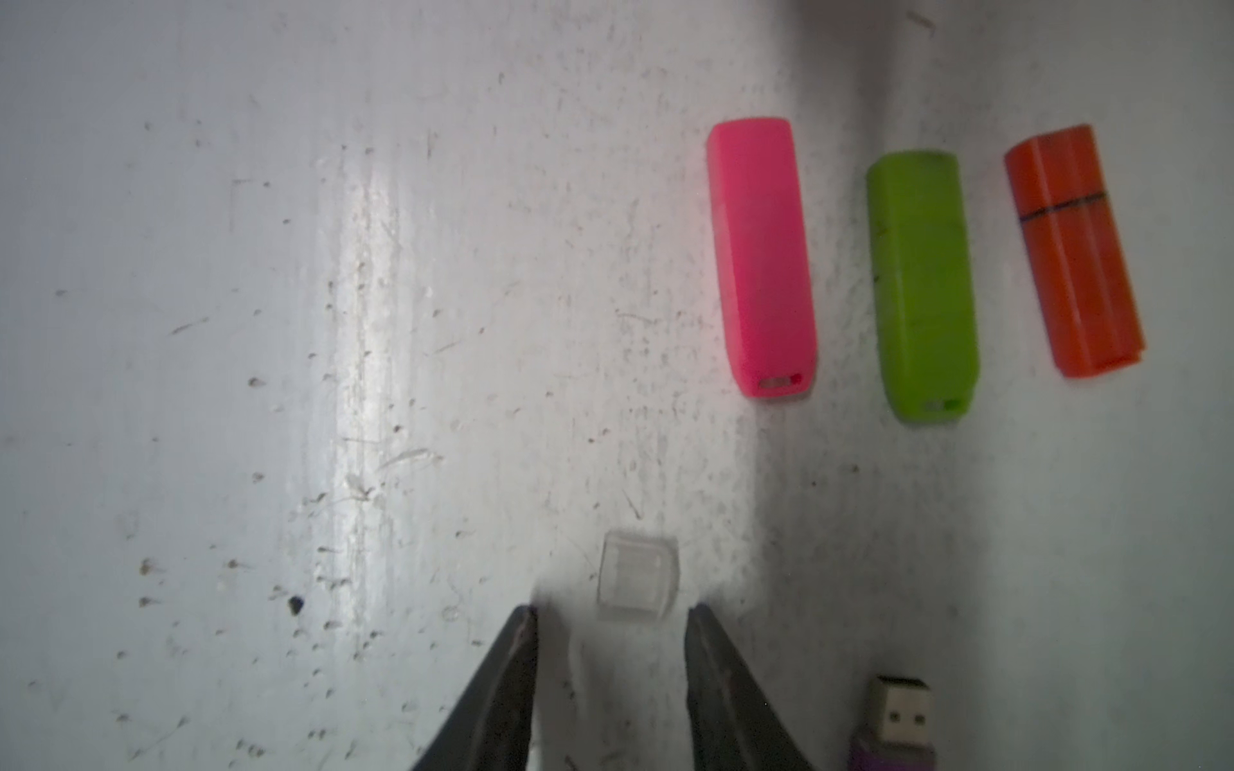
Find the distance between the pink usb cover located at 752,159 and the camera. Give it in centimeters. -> 9.6 cm from the camera.
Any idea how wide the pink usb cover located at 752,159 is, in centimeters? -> Probably around 2.0 cm.
